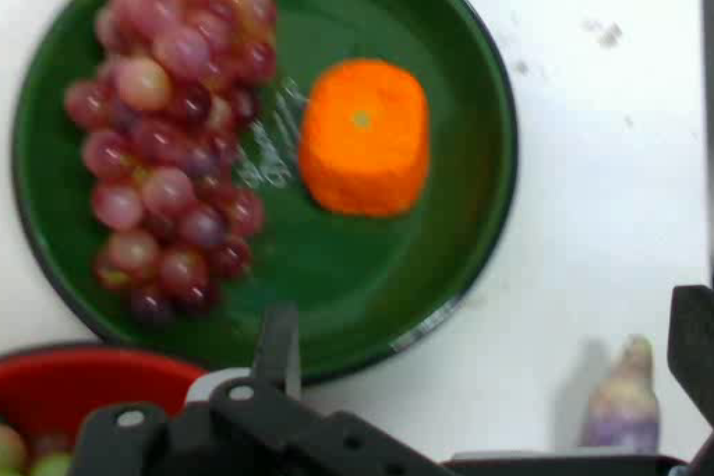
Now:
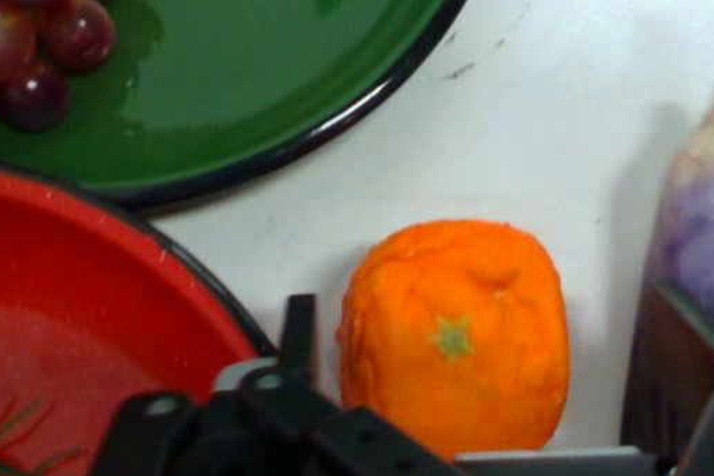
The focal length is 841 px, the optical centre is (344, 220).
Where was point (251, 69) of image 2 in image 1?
[337, 282]
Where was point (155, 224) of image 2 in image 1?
hidden
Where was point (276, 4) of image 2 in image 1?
[357, 238]
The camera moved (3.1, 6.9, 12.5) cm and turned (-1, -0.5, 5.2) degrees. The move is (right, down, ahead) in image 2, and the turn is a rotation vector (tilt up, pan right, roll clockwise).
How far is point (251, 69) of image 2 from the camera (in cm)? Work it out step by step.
In image 1: (337, 282)
Lens distortion: small
Corrected for the turn = (337, 282) rotated by (1, 0.5, -5.2) degrees = (349, 267)
Parallax in y = 267 - 69 = 198 px
Pixels from centre = 267 - 220 = 47 px
Depth = (focal length · move down - pixels from centre · move ahead) / parallax = (841 · 6.9 - 47 · 12.5) / 198 = (5802.9 - 587.5) / 198 = 5215.4 / 198 = 26.3 cm
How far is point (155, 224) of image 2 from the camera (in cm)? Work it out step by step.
In image 1: hidden, so can't triangulate
Depth by eye ≈ 26.4 cm
